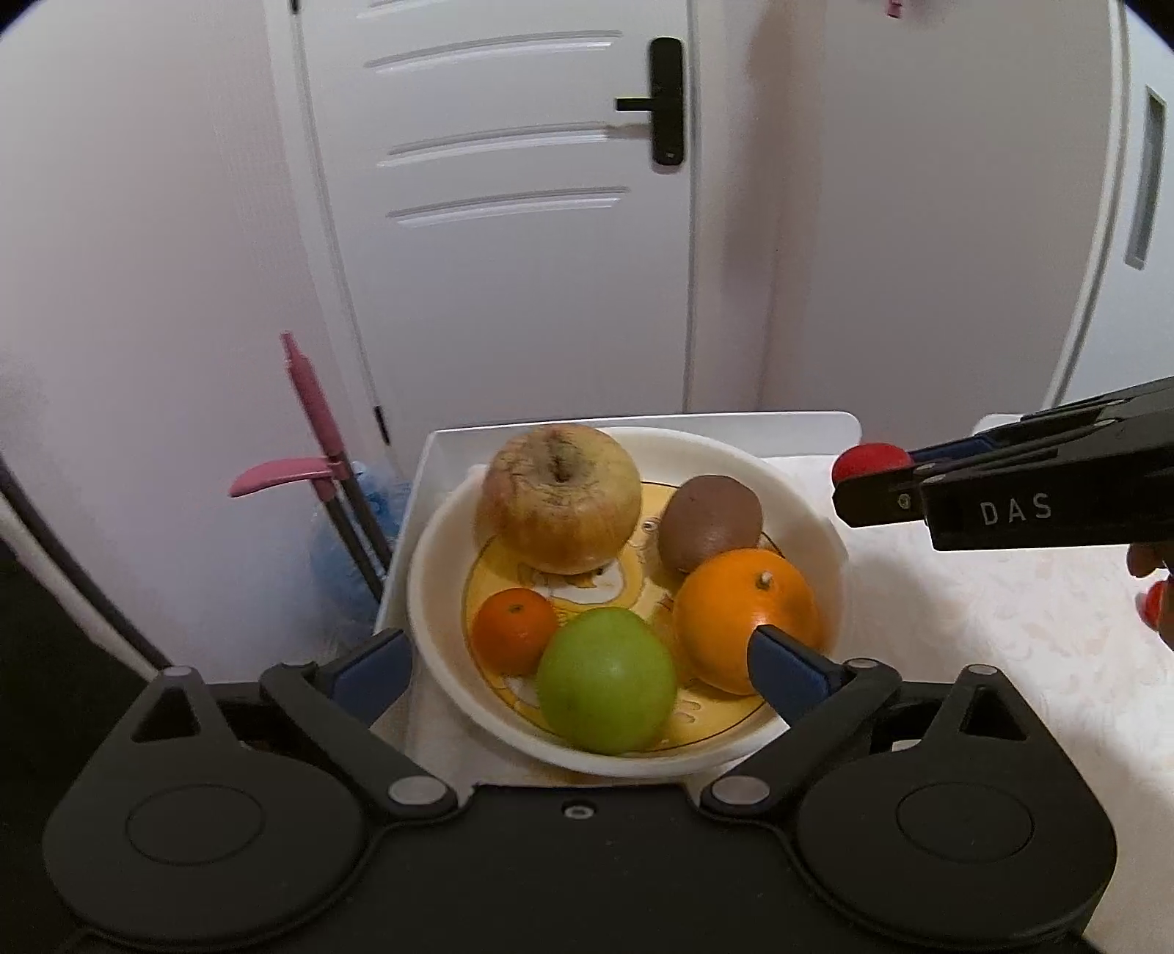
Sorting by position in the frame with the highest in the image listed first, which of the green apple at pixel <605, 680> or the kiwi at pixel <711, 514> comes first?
The kiwi
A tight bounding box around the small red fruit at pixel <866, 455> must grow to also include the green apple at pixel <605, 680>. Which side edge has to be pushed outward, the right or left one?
Left
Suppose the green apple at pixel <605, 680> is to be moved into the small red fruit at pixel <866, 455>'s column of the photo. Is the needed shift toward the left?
No
